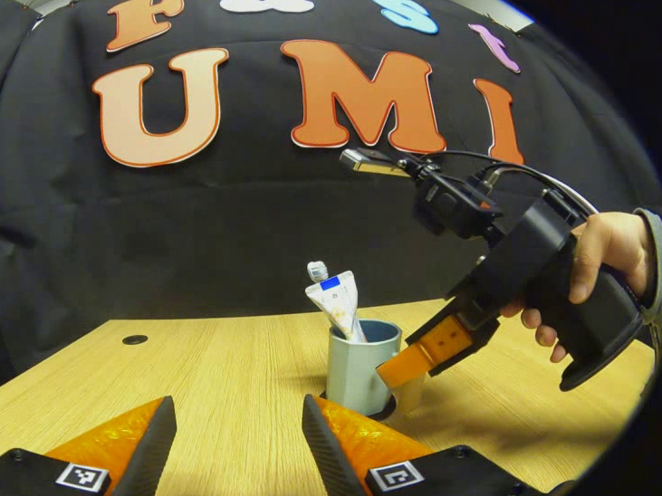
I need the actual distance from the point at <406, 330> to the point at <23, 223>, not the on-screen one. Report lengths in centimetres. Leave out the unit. 83.1
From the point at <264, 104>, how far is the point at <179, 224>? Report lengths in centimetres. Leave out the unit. 32.6
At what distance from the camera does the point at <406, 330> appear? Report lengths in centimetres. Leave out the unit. 54.6
